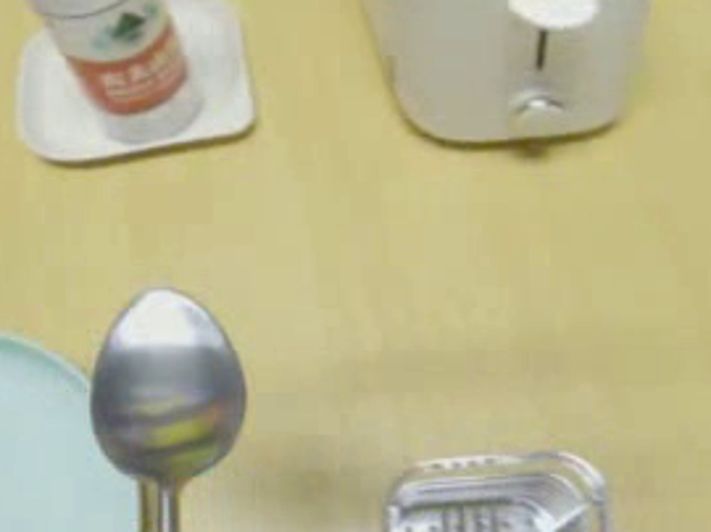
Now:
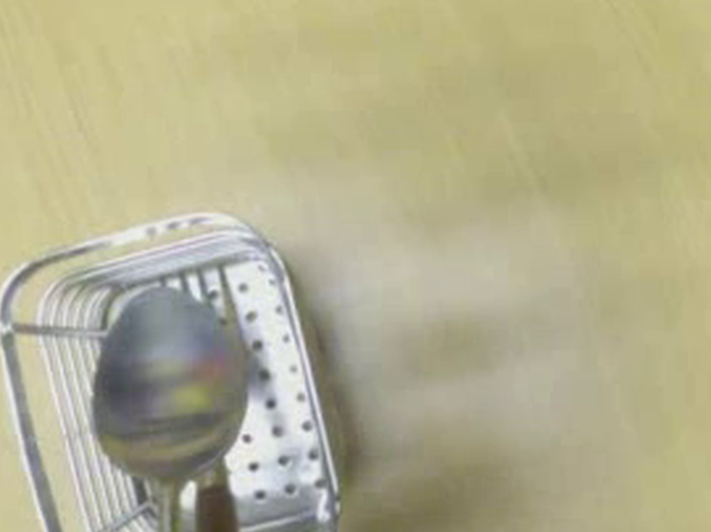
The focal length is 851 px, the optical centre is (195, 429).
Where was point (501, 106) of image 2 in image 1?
out of view
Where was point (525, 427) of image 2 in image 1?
out of view
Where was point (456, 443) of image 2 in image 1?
out of view
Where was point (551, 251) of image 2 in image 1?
out of view
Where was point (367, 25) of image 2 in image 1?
[624, 323]
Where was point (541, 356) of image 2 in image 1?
out of view
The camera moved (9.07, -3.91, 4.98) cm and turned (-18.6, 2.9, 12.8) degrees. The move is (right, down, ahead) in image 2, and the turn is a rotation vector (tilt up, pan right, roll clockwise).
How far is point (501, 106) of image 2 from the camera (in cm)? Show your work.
Match in image 1: out of view, so can't triangulate
Depth by eye ≈ 27.2 cm
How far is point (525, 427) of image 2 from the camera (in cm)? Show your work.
Match in image 1: out of view, so can't triangulate
Depth by eye ≈ 27.7 cm
